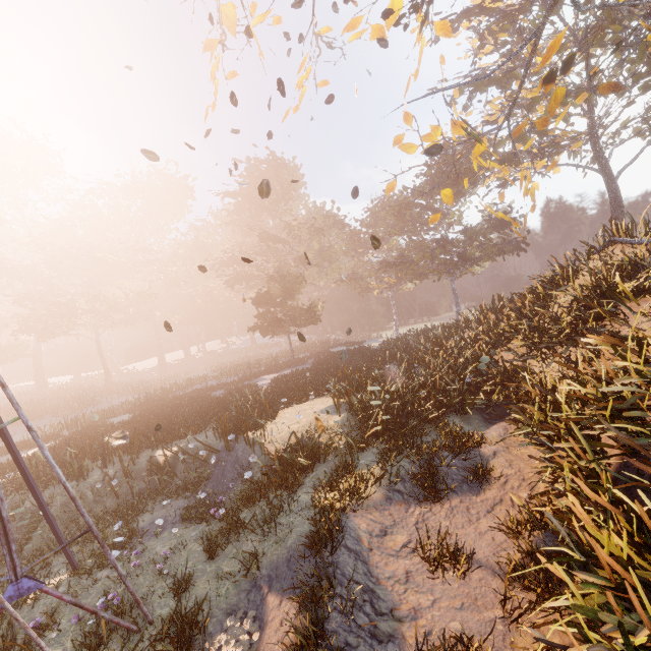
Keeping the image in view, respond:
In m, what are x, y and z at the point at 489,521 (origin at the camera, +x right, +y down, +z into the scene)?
(3.42, 4.08, 6.78)

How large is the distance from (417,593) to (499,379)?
7598 mm

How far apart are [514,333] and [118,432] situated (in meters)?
13.0

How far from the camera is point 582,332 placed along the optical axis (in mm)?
9398

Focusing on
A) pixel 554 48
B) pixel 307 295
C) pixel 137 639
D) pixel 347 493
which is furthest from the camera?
pixel 307 295

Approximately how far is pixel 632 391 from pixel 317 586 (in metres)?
6.18

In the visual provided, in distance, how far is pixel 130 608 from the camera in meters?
6.14

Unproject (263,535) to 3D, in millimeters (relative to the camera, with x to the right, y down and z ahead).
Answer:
(-1353, 4618, 7156)

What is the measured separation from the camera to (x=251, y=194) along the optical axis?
4391 centimetres

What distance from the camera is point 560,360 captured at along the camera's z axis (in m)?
10.2

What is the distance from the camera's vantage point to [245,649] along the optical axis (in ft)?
16.9

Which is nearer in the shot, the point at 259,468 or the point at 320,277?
the point at 259,468

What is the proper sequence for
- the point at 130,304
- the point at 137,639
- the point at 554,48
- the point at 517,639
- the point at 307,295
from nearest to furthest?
the point at 517,639
the point at 137,639
the point at 554,48
the point at 130,304
the point at 307,295

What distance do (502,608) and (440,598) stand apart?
0.93 metres

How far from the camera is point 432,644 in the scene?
437 centimetres

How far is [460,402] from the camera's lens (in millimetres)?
11383

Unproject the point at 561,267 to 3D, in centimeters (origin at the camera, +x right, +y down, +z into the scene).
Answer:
(876, -217, 1206)

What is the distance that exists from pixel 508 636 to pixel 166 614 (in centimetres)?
578

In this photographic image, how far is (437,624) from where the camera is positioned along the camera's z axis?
4.86 metres

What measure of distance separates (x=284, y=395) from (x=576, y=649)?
14493 millimetres

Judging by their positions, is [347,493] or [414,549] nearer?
[414,549]

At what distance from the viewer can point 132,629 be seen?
5.71m

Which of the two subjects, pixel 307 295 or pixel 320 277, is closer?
pixel 320 277
